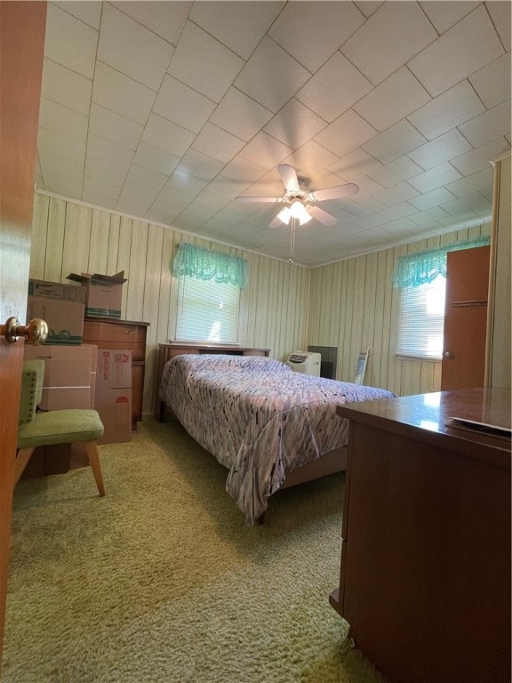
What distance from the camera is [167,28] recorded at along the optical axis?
1.26m

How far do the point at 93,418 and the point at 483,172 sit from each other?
132 inches

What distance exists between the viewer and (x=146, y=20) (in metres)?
1.24

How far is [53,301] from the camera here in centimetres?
222

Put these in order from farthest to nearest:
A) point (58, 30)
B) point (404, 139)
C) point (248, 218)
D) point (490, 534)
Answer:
point (248, 218)
point (404, 139)
point (58, 30)
point (490, 534)

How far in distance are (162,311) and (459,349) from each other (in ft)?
10.5

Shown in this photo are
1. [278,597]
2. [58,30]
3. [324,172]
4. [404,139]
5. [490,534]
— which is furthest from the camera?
[324,172]

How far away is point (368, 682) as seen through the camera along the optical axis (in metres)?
0.78

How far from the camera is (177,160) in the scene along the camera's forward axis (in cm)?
215

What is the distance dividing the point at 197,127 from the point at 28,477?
2.58 meters

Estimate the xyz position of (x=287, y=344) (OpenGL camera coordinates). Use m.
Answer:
(0.53, -0.05, -4.52)

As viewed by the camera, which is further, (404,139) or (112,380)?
(112,380)

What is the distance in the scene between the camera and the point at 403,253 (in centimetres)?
346

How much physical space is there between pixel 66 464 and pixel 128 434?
0.64 meters

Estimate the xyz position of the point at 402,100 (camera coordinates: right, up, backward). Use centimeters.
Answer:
(84, 139, -154)

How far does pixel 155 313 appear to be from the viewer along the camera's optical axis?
11.1ft

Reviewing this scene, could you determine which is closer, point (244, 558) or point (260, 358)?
point (244, 558)

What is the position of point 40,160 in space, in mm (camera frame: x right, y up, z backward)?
(-1784, 1497, -2219)

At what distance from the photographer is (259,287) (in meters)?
4.18

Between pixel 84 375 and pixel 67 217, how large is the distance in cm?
190

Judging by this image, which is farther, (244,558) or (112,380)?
(112,380)

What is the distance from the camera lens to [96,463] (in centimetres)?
157

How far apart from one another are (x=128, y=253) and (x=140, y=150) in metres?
1.35
